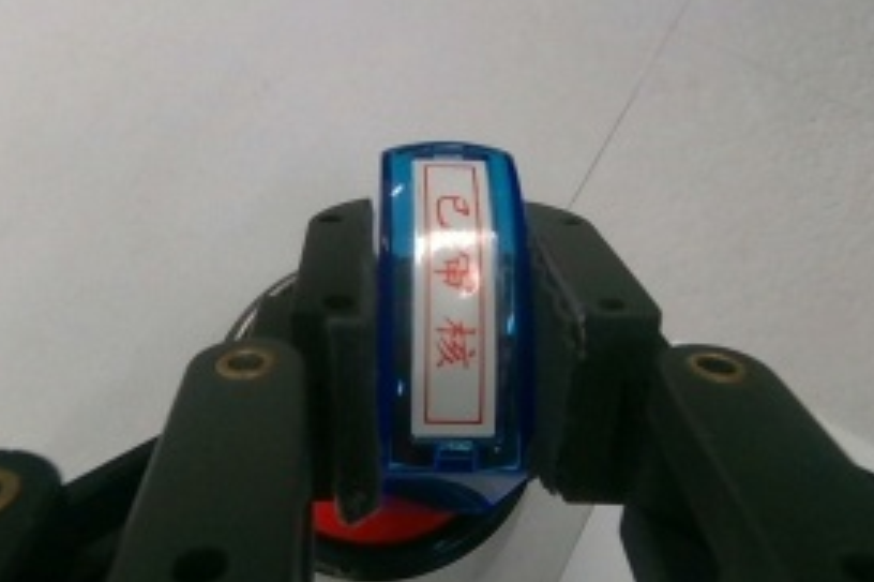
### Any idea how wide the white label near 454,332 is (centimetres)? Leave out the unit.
1.2

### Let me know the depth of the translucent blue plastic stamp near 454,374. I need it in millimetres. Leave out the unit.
99

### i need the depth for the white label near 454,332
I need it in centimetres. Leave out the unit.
10.0

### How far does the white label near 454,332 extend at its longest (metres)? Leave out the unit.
0.042

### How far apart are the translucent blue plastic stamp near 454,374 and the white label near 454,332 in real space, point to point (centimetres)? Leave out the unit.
0.6

